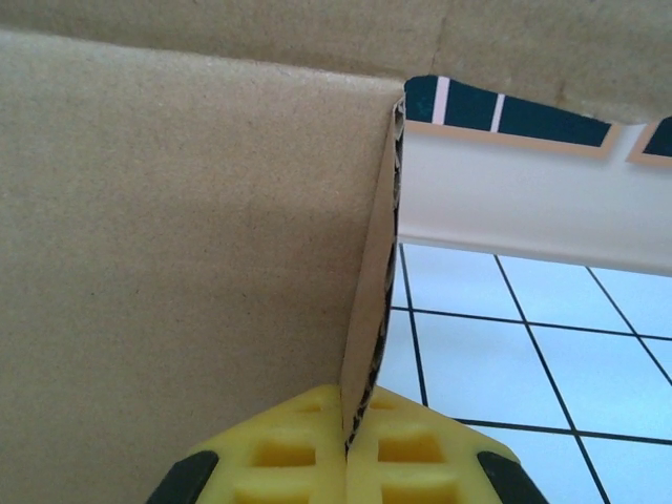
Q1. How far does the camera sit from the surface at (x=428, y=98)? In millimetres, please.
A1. 381 mm.

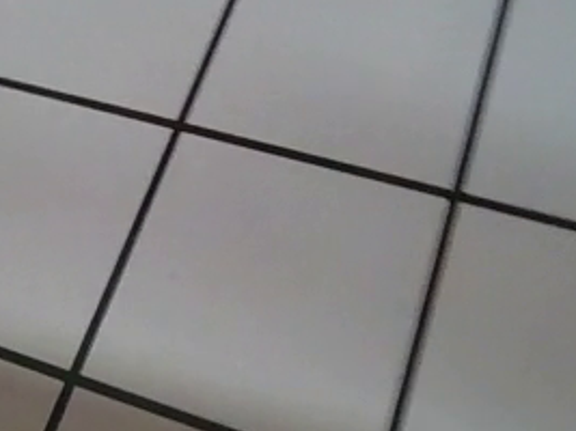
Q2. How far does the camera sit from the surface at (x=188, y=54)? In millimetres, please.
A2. 326 mm.

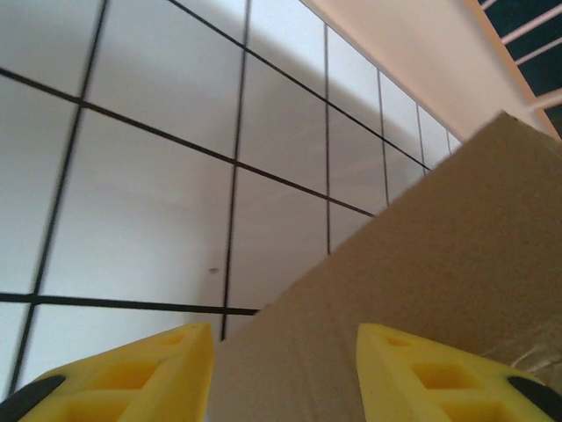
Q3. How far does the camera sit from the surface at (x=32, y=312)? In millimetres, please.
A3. 149 mm.

